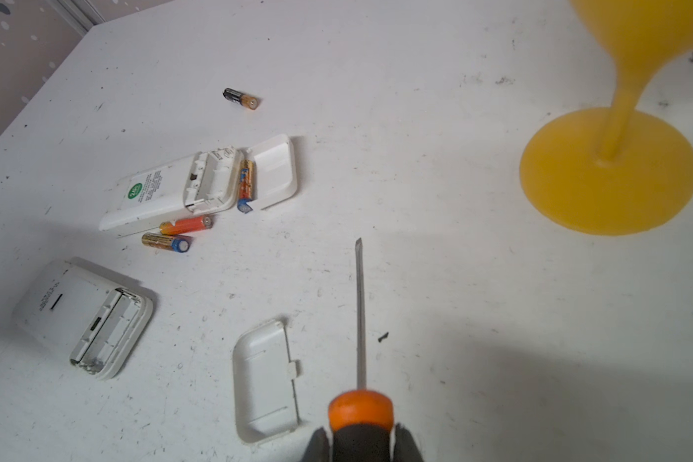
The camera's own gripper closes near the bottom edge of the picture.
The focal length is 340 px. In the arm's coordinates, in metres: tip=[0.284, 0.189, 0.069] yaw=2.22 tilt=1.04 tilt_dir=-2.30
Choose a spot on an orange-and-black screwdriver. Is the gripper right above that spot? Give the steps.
Orange-and-black screwdriver: pixel (359, 323)
Spot straight below the gripper: (358, 445)
Error right in the image ≈ -0.016 m
Error up in the image ≈ 0.053 m
Image right, in the arm's axes = (cos(yaw), sin(yaw)) = (cos(2.22), sin(2.22)) = (-0.605, 0.797)
Image up, in the arm's axes = (-sin(yaw), cos(yaw)) = (-0.797, -0.605)
Move = error right × image right + error up × image up = -0.016 × (-0.605, 0.797) + 0.053 × (-0.797, -0.605) = (-0.033, -0.045) m
Target = tip + move = (0.284, 0.189) + (-0.033, -0.045) = (0.251, 0.144) m
Distance to move = √((-0.033)² + (-0.045)²) = 0.056 m
Lined up (within 0.02 m)? 0.056 ≥ 0.02, so no
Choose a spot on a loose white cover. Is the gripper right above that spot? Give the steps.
Loose white cover: pixel (266, 379)
Spot straight below the gripper: (358, 445)
Error right in the image ≈ -0.072 m
Error up in the image ≈ 0.034 m
Image right, in the arm's axes = (cos(yaw), sin(yaw)) = (cos(2.22), sin(2.22)) = (-0.605, 0.797)
Image up, in the arm's axes = (-sin(yaw), cos(yaw)) = (-0.797, -0.605)
Move = error right × image right + error up × image up = -0.072 × (-0.605, 0.797) + 0.034 × (-0.797, -0.605) = (0.016, -0.078) m
Target = tip + move = (0.284, 0.189) + (0.016, -0.078) = (0.300, 0.111) m
Distance to move = √(0.016² + (-0.078)²) = 0.080 m
Lined up (within 0.02 m)? 0.080 ≥ 0.02, so no
